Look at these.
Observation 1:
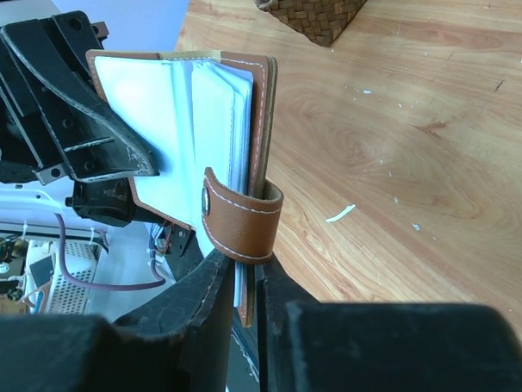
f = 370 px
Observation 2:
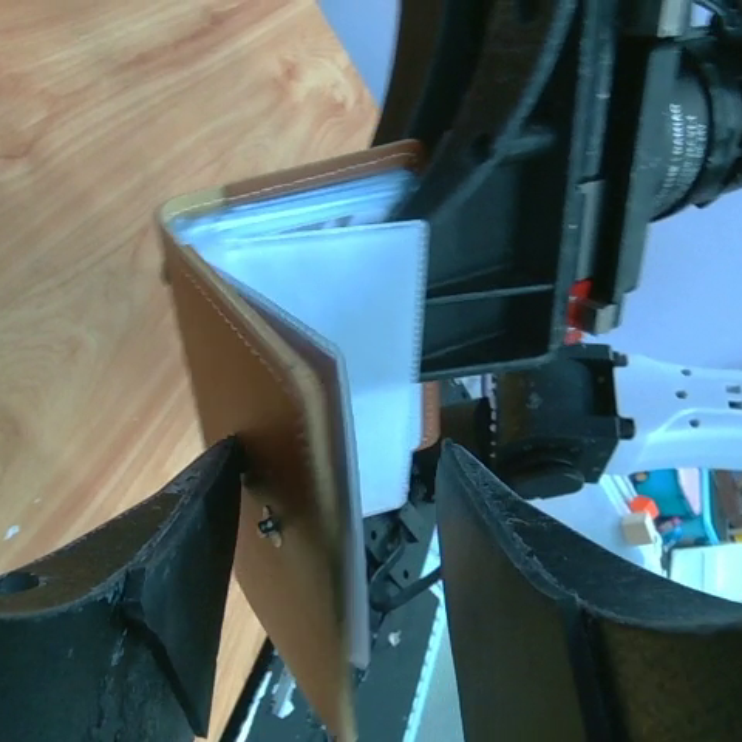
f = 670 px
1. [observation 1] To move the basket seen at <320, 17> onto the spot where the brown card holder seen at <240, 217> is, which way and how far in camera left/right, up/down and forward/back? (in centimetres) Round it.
6 cm to the left, 17 cm down and 21 cm back.
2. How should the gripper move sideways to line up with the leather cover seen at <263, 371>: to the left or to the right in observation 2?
Left.
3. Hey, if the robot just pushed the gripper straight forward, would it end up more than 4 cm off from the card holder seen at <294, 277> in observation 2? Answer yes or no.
No.
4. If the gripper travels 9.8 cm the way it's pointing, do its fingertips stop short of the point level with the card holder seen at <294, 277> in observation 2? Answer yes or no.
No.
